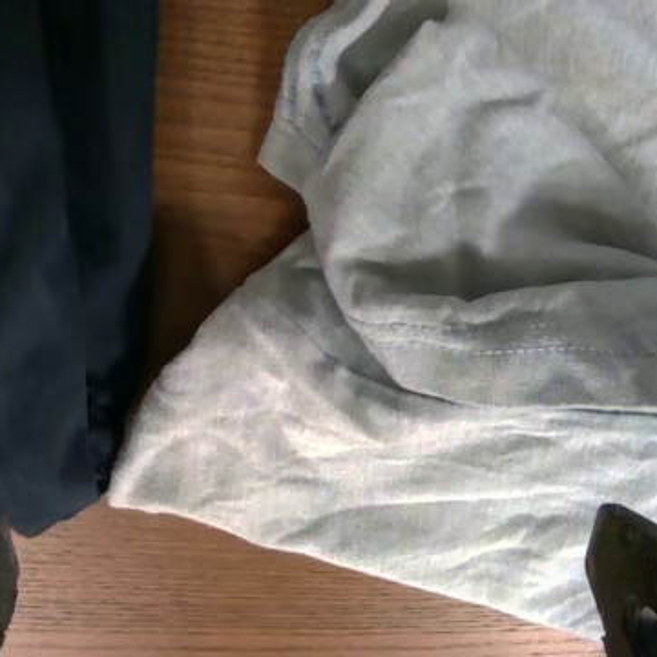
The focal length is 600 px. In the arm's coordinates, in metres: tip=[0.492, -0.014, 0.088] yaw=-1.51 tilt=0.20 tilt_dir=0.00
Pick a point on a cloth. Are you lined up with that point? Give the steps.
Cloth: at (563, 329)
Going straight down, the gripper lands at: (300, 395)
Gap right in the picture ~ 0.067 m
Gap up in the picture ~ 0.019 m
Picture right, in the arm's axes = (cos(yaw), sin(yaw)) = (cos(-1.51), sin(-1.51)) = (0.061, -0.998)
Picture up, in the arm's axes = (-sin(yaw), cos(yaw)) = (0.998, 0.061)
Move = gap right * picture right + gap up * picture up = 0.067 * (0.061, -0.998) + 0.019 * (0.998, 0.061) = (0.023, -0.066) m
New position = tip + move = (0.492, -0.014) + (0.023, -0.066) = (0.515, -0.080) m
Distance to move = sqrt(0.023**2 + (-0.066)**2) = 0.070 m
Lined up (within 0.02 m)? 0.070 >= 0.02, so no
